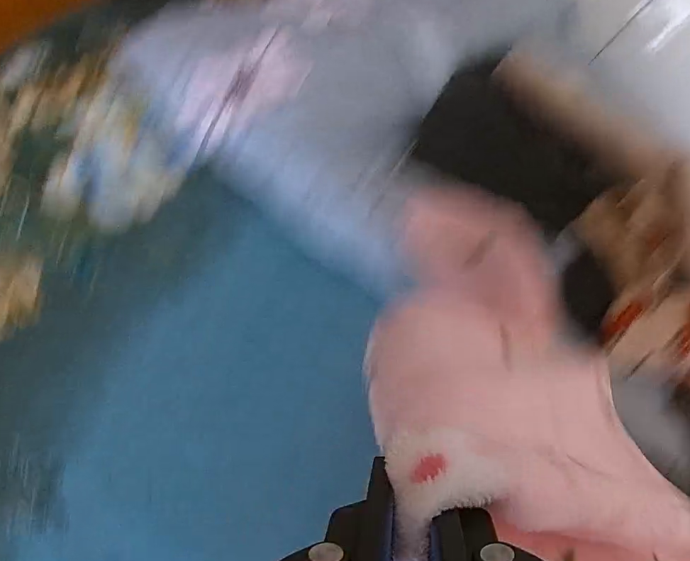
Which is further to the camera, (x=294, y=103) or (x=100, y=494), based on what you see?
(x=294, y=103)

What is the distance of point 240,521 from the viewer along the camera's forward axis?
28.4cm

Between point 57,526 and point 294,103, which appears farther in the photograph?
point 294,103

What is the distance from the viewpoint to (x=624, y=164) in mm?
388

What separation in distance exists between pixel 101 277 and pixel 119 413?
125 millimetres

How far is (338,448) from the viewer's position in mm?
345

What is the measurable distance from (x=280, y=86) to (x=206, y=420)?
33.7 cm

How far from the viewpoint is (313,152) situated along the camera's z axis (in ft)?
1.382

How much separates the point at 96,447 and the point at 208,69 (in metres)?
0.372

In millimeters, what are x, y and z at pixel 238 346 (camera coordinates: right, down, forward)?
(-91, 54, 361)

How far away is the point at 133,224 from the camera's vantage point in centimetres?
38.6

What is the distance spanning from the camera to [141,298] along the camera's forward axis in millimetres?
354

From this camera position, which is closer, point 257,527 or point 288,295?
point 257,527

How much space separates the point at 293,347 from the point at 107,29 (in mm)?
550

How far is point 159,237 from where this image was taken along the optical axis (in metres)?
0.389

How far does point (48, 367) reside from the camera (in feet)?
0.975

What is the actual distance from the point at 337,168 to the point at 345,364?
190 mm

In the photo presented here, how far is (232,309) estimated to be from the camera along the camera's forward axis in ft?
1.235

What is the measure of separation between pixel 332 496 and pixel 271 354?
12.8 centimetres

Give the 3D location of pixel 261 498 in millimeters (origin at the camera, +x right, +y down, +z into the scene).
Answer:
(-68, 162, 300)

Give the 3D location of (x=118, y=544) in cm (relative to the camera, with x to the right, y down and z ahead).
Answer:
(-17.5, 18.3, 24.7)
